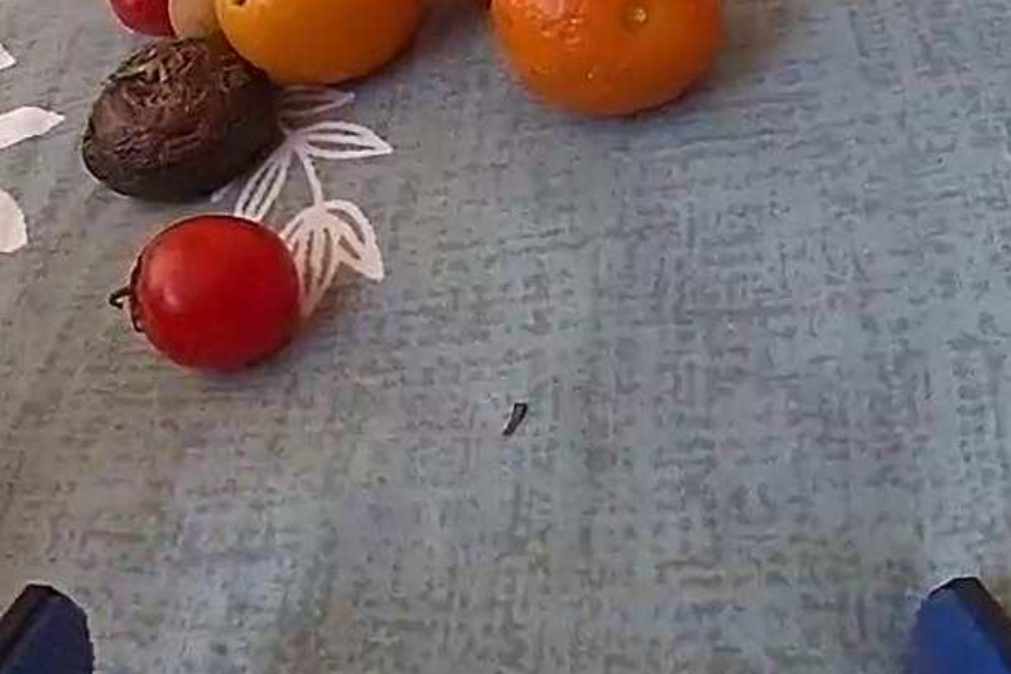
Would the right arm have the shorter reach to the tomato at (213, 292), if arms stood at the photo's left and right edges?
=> no
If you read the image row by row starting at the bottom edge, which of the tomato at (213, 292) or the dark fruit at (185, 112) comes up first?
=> the tomato
